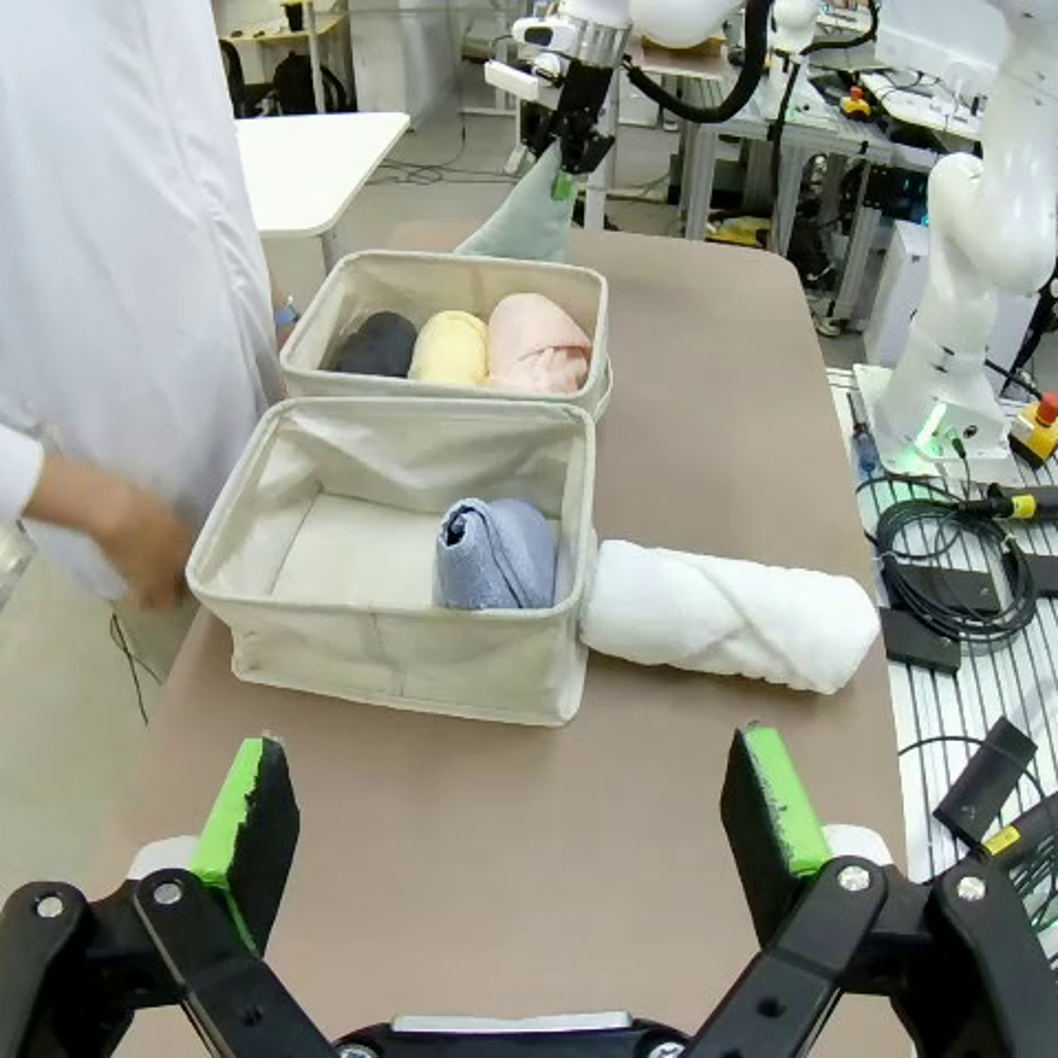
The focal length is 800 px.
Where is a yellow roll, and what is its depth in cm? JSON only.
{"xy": [450, 353], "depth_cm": 75.7}
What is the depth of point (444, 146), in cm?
375.1
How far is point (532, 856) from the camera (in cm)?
52.5
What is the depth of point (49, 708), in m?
1.574
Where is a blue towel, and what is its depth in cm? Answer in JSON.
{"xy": [494, 545], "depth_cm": 51.2}
